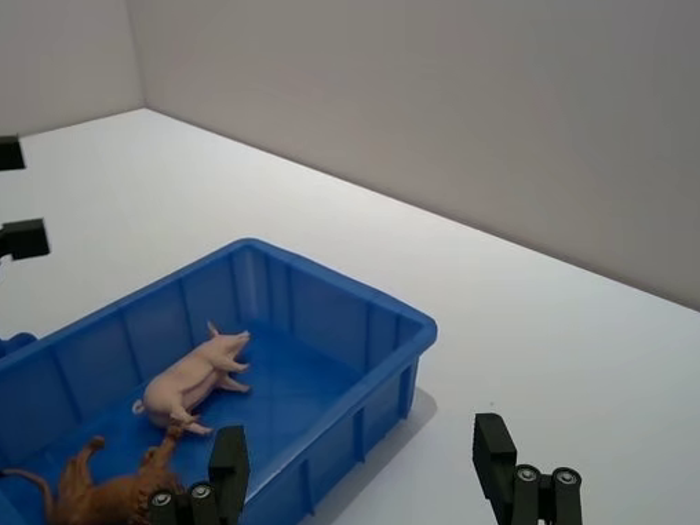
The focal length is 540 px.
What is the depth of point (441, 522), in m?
0.30
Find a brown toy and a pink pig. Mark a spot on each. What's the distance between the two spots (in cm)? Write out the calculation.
Brown toy: at (88, 509), depth ≈ 27.7 cm
Pink pig: at (186, 382), depth ≈ 35.1 cm
Difference across the image ≈ 6.2 cm
Depth difference = 35.1 - 27.7 = 7.4 cm
Distance = √(difference across the image² + depth difference²) = √(6.2² + 7.4²) = 9.7 cm
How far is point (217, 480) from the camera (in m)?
0.16
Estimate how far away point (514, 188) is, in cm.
54.5
